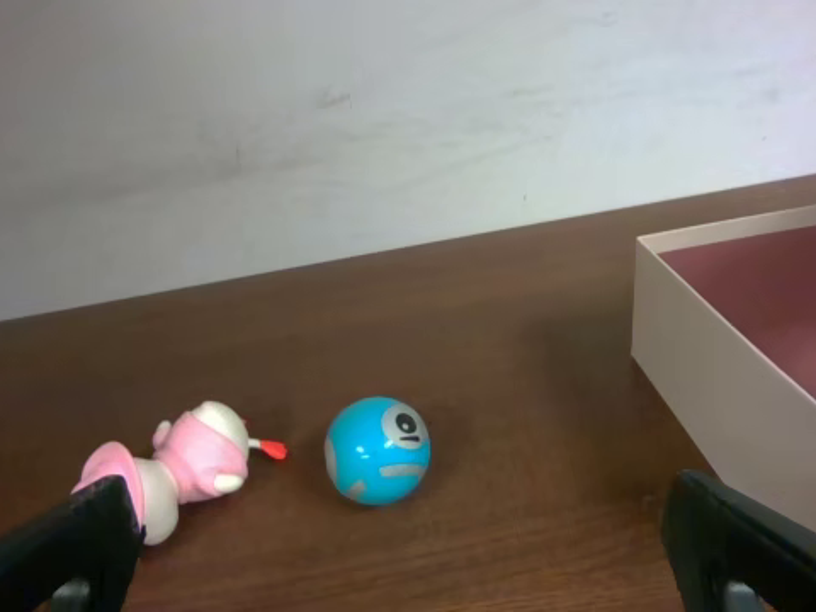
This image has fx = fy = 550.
Check the distance from my fingertips to the blue ball. In centimeters, please.
19.7
After a 30 cm push forward along its pointing axis, is the end effector still shy of the pink toy?
No
Is the pink toy positioned to the left or right of the gripper in this frame?
left
